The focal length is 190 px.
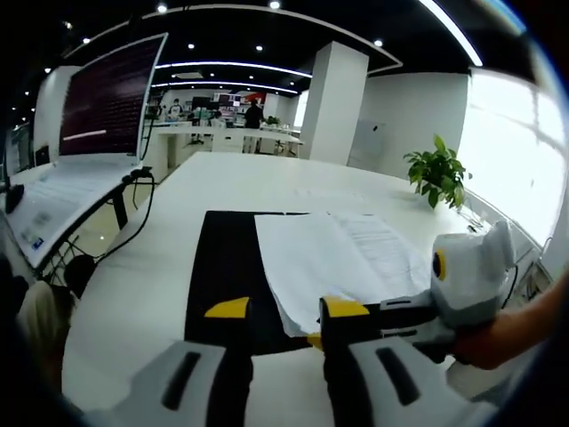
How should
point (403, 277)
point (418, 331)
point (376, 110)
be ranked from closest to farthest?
point (418, 331)
point (403, 277)
point (376, 110)

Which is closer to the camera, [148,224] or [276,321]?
[276,321]

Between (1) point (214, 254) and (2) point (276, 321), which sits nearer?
(2) point (276, 321)

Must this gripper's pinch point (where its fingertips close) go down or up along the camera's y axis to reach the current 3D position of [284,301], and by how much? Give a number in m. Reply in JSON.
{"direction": "down", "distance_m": 0.058}

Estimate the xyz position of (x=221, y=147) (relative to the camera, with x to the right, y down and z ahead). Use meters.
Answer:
(-0.811, -0.831, 2.146)

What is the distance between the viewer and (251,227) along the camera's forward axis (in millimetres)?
377

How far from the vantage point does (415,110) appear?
7.022 feet

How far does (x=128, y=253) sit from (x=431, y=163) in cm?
116.8

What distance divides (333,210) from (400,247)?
0.22 meters

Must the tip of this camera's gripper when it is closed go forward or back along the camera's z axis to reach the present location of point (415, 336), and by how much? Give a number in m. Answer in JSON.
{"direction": "back", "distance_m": 0.021}

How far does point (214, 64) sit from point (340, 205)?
5.40 m

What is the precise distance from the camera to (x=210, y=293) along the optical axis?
219 mm

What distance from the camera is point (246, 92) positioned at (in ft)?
17.75

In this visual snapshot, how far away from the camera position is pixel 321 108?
2.48 metres

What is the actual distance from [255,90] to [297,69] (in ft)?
6.51

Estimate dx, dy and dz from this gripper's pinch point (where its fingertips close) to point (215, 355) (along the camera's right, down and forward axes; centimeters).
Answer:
(-3.1, -0.4, -6.3)

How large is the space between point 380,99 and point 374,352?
13.351ft

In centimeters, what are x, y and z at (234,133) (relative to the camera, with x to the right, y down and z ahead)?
(-65.1, -99.2, 212.2)

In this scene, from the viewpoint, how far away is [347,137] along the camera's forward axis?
9.219ft

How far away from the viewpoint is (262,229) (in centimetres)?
37.7

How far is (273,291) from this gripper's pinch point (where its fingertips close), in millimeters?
137

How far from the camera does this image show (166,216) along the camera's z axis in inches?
13.90

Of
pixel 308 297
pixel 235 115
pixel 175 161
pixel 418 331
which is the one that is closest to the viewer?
pixel 418 331

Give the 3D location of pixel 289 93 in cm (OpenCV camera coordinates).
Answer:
(10.0, -425.1, 568.3)

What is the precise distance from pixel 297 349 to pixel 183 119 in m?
6.24

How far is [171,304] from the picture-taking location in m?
0.18

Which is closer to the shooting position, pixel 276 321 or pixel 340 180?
pixel 276 321
